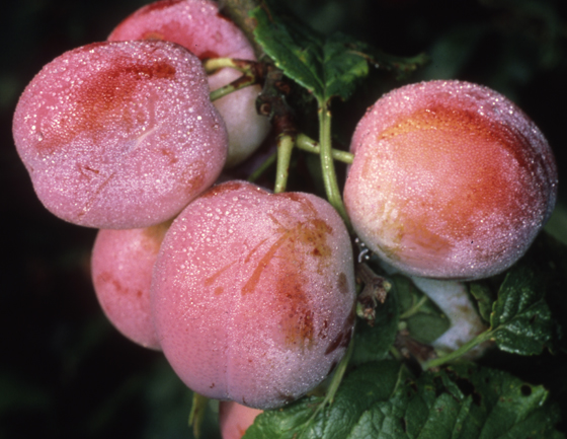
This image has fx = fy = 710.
In three-dimensional space, how far apart are the orange-tinged plum at pixel x=254, y=293 and the green stem at pixel x=329, y=163? Answer in cm. Number only. Answer: 3.5
what is distance of the green stem at pixel x=329, y=163 to the camera
Answer in cm. Number only. Answer: 15.3
In this photo, does the orange-tinged plum at pixel x=254, y=293 lie less than 6 cm from the point the shot was taken from? Answer: No.
What's the range from the camera to the green leaf at pixel x=417, y=407? Answer in cm. Number only. Answer: 16.0
